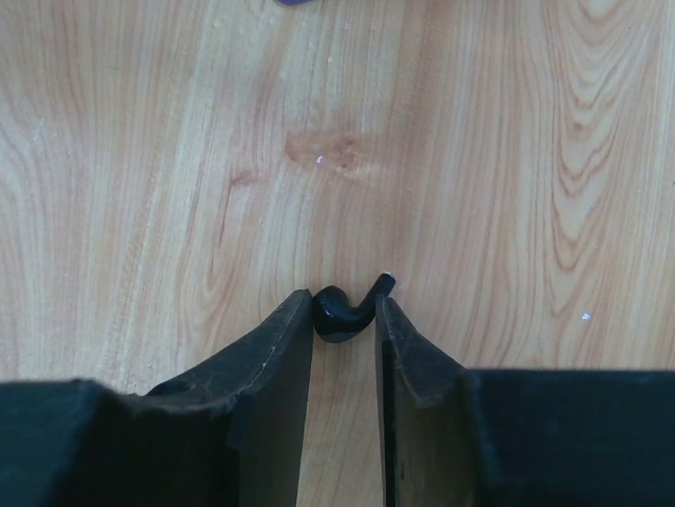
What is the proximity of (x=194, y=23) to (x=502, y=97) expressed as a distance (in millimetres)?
112

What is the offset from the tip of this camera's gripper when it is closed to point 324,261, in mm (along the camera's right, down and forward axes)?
(-6, -14, 6)

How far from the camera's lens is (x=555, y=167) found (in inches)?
6.73

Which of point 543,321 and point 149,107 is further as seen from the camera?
point 543,321

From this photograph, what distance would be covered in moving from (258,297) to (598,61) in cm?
16.1

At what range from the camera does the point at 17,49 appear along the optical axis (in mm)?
141

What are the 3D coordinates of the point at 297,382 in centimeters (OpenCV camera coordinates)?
(-1.0, 3.3, 11.5)

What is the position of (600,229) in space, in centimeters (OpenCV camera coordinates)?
(10.5, -0.9, 17.4)

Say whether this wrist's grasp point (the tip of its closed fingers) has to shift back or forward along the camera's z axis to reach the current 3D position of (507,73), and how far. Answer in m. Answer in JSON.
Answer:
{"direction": "forward", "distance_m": 0.018}

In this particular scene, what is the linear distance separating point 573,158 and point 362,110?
8.6 centimetres

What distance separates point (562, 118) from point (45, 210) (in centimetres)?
18.4

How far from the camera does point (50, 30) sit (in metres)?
0.142

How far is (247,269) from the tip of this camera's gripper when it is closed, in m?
0.034

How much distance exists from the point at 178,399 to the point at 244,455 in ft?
0.044

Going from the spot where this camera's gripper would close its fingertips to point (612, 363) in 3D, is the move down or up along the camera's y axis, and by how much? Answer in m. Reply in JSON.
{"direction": "down", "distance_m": 0.027}

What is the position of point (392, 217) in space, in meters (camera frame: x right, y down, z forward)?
(0.020, -0.013, 0.160)

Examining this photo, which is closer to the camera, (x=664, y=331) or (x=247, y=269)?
(x=247, y=269)

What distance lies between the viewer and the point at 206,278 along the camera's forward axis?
149 millimetres

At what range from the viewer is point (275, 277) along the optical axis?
0.153 metres

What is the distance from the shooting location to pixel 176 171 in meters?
0.148

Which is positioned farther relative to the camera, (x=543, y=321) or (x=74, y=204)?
(x=543, y=321)

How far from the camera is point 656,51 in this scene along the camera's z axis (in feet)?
0.588

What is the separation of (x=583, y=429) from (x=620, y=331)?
6.90 inches

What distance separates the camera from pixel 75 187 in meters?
0.143

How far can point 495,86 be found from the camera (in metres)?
0.167
